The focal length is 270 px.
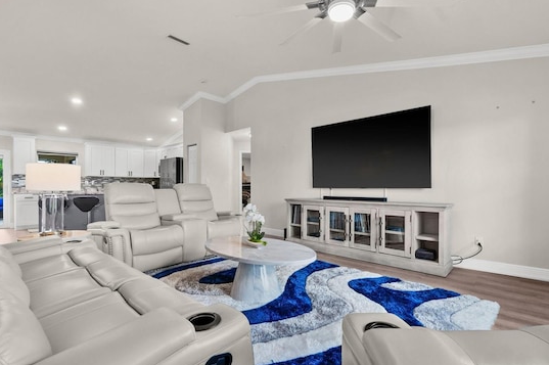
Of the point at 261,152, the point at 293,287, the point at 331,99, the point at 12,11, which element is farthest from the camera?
the point at 261,152

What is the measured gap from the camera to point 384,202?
3.25m

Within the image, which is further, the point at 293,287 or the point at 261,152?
the point at 261,152

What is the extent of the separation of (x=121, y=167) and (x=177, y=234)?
276 inches

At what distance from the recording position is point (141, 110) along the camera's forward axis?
628 centimetres

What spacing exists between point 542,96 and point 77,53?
222 inches

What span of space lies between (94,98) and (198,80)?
2217mm

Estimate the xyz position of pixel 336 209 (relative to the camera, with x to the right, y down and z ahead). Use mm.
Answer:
(864, 369, 3725)

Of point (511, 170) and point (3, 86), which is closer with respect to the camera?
point (511, 170)

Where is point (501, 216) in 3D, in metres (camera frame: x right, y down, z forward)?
(2.52, 0.38, 2.95)

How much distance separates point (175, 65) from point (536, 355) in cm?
481

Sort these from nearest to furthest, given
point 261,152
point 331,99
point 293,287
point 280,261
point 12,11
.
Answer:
point 280,261, point 293,287, point 12,11, point 331,99, point 261,152

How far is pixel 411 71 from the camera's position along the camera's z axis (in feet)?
11.7

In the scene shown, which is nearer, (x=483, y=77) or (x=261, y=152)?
(x=483, y=77)

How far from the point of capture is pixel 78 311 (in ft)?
3.75

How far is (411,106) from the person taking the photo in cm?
355

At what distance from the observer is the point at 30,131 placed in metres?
7.22

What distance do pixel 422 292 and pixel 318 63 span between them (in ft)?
10.9

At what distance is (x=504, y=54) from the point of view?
297cm

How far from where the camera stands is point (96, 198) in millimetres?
4888

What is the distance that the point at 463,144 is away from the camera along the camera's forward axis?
3.17m

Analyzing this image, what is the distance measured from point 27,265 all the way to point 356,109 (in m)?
3.94

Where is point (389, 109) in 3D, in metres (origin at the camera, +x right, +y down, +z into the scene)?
(1.58, -1.00, 3.73)
